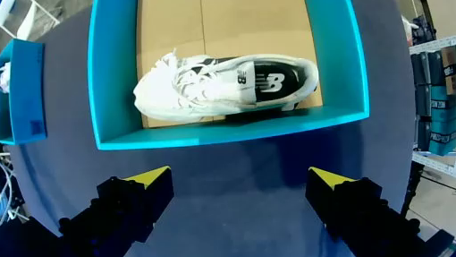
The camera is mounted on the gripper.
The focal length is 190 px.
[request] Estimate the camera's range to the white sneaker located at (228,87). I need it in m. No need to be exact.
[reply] Roughly 0.24 m.
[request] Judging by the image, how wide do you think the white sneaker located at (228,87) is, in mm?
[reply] 76 mm or so.
